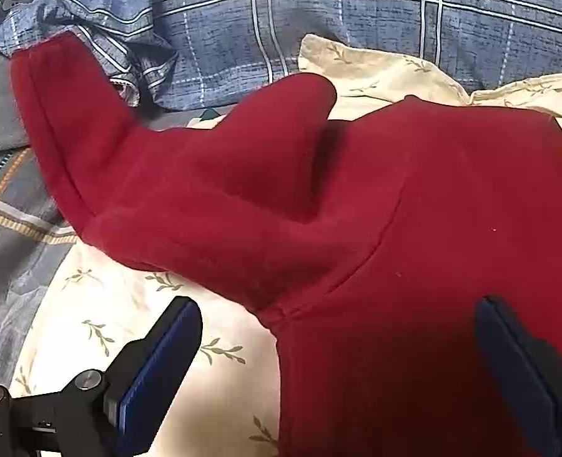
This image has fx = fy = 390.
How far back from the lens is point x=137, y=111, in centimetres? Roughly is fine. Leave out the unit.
35
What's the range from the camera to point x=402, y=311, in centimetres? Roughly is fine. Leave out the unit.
15
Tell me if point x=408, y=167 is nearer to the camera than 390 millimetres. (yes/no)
Yes
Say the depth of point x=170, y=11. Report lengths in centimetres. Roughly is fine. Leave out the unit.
32
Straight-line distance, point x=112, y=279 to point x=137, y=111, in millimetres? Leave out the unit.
204
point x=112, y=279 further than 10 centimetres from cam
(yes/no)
Yes
